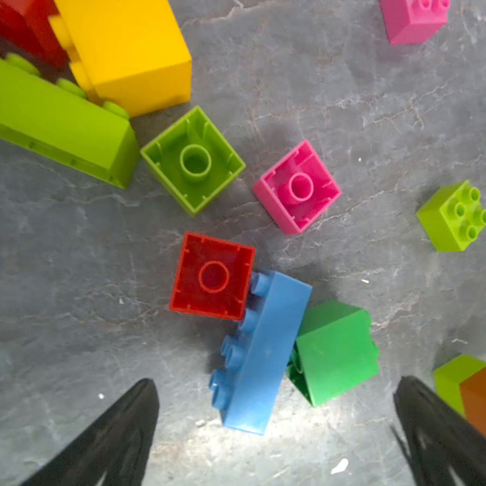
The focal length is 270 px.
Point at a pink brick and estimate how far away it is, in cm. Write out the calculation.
Position in the image: (414, 19)
Edges: (385, 22), (446, 22)
Size in pixels = 446 - 385 = 61 px
Physical size ≈ 3.8 cm
Depth = focal length * physical size / size in pixels = 270 * 3.8 / 61 = 16.8 cm
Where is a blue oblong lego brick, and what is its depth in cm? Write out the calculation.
Position in the image: (257, 353)
Edges: (224, 340), (287, 361)
Size in pixels = sqrt((287 - 224)^2 + (361 - 340)^2) = 66 px
Physical size ≈ 3.1 cm
Depth = focal length * physical size / size in pixels = 270 * 3.1 / 66 = 12.7 cm
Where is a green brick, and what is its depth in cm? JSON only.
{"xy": [192, 159], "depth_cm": 12.6}
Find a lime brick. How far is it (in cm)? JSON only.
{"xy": [462, 367], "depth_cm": 18.4}
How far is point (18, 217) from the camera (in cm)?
11.6
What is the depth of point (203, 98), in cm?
14.2
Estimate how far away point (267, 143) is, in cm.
15.3
